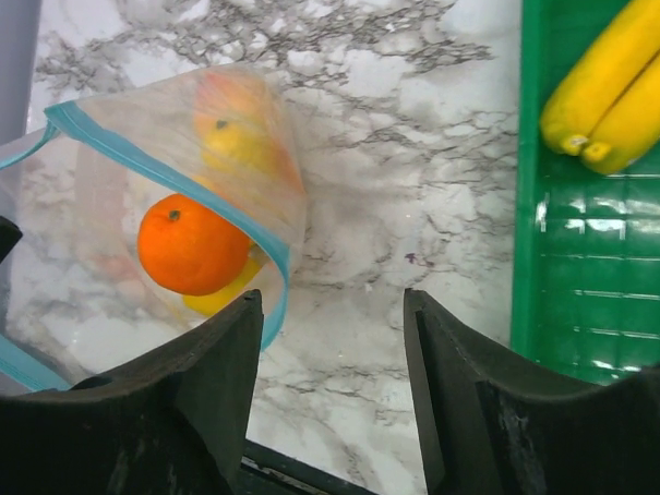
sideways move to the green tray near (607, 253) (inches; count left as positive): -7
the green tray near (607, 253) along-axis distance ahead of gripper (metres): 0.11
